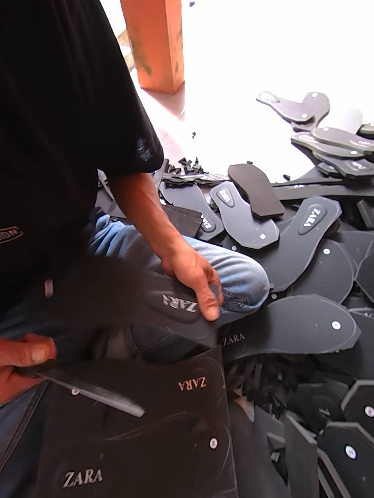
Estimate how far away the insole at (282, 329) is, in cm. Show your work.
Edges: (221, 340), (359, 328)
True span ≈ 26.2 cm
Span in the image = √((359 - 221)² + (340 - 328)²) = 139 px
Focal length ≈ 190 px
Distance from the camera = focal length × true span / span in the image = 190 × 26.2 / 139 = 35.8 cm
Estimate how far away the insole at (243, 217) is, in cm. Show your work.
Edges: (211, 189), (269, 245)
True span ≈ 21.8 cm
Span in the image = √((269 - 211)² + (245 - 189)²) = 81 px
Distance from the camera = focal length × true span / span in the image = 190 × 21.8 / 81 = 51.1 cm
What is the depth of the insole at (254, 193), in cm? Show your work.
Edges: (239, 163), (274, 217)
True span ≈ 18.1 cm
Span in the image = √((274 - 239)² + (217 - 163)²) = 64 px
Distance from the camera = focal length × true span / span in the image = 190 × 18.1 / 64 = 53.7 cm
